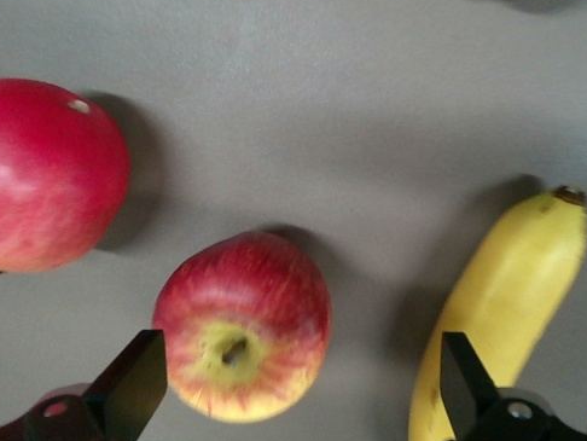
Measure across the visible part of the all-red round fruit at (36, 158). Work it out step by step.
Real size ≈ 7.4 cm
Endpoints: (36, 81), (36, 271)
Size in pixels = 271 - 81 = 190 px
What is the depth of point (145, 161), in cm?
23.0
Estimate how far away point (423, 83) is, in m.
0.214
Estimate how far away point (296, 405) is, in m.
0.247
